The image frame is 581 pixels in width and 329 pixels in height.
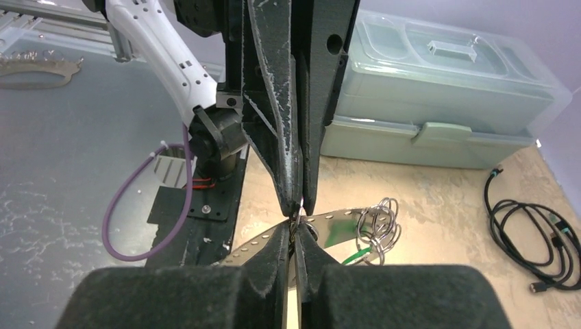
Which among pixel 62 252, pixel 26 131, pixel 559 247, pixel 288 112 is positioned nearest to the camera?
pixel 288 112

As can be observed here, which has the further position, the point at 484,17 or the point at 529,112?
the point at 484,17

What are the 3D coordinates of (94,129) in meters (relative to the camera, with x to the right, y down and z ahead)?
(-0.354, -0.068, 0.517)

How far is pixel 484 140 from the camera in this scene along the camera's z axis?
54.2 cm

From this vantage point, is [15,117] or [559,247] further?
[559,247]

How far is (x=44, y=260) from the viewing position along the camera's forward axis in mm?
385

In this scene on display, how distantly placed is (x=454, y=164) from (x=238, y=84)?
0.57 m

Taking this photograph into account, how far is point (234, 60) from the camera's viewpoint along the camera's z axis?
0.582 ft

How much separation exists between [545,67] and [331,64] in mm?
608

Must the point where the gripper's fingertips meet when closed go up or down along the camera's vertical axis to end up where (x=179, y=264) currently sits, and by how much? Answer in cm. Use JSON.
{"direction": "down", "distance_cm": 10.8}

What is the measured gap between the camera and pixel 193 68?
0.41 metres

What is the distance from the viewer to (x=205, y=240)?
0.44 meters

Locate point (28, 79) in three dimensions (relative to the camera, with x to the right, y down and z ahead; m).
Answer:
(-0.502, -0.166, 0.551)

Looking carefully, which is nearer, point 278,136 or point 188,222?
point 278,136

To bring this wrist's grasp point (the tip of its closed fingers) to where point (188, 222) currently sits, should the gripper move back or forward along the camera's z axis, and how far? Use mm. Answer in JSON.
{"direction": "forward", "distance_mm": 304}

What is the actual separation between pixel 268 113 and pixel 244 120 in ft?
0.08

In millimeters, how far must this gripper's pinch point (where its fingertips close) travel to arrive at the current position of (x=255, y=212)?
352

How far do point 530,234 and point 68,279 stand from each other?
77.3 cm

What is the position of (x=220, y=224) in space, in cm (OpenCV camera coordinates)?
(-11.7, 8.7, 46.4)

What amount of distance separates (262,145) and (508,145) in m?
0.58

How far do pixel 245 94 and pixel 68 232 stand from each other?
0.40 metres

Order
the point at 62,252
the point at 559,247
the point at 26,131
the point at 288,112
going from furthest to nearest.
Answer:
the point at 559,247 > the point at 26,131 > the point at 62,252 > the point at 288,112

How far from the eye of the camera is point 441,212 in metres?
0.56

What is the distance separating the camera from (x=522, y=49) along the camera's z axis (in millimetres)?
568

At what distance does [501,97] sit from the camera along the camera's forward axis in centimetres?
48.9

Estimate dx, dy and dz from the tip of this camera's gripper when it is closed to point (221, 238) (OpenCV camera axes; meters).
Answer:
(-0.111, 0.080, 0.304)

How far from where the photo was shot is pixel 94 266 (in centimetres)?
39.1
